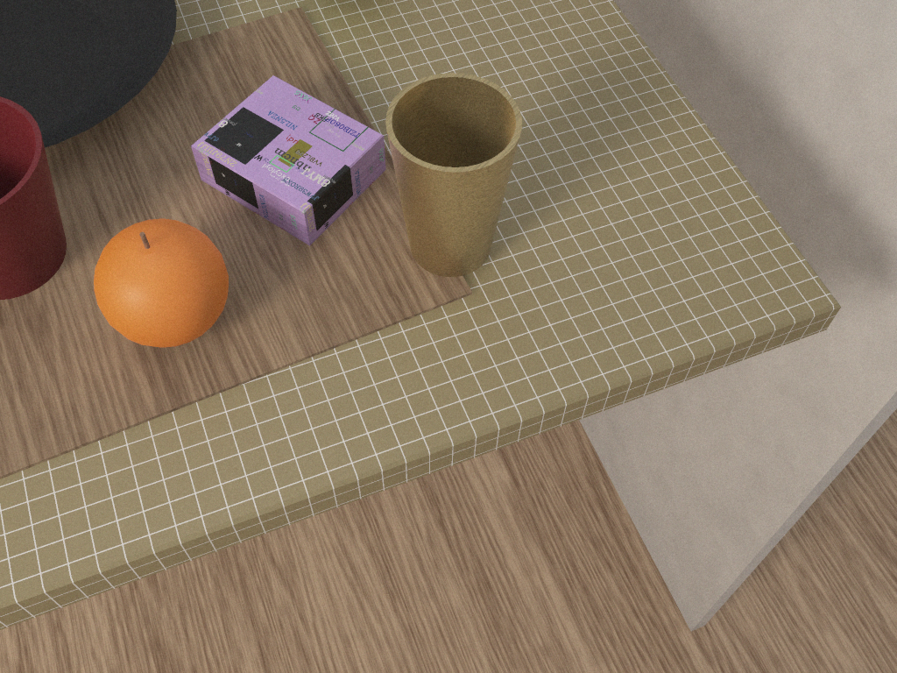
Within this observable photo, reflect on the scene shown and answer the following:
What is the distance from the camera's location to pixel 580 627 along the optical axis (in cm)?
120.5

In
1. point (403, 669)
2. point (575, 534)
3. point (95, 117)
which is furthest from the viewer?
point (575, 534)

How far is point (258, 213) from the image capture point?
0.549m

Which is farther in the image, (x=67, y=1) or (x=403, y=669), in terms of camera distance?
(x=403, y=669)

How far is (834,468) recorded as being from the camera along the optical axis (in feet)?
2.585

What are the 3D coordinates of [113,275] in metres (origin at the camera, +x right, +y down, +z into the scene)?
(-0.162, -0.029, 0.459)

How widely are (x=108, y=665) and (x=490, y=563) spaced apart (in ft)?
1.612

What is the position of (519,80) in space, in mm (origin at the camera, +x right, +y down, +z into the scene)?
(46, -166, 617)

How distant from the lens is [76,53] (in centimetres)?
61.5

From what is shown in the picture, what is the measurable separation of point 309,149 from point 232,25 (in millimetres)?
160

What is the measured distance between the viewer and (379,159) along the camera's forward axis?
21.91 inches

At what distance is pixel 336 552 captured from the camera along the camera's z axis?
4.109 feet

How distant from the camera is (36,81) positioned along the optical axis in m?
0.601

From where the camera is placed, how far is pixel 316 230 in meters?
0.536

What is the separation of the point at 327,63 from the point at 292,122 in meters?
0.089

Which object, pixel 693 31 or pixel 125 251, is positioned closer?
pixel 125 251

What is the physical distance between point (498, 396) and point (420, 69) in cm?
24.5
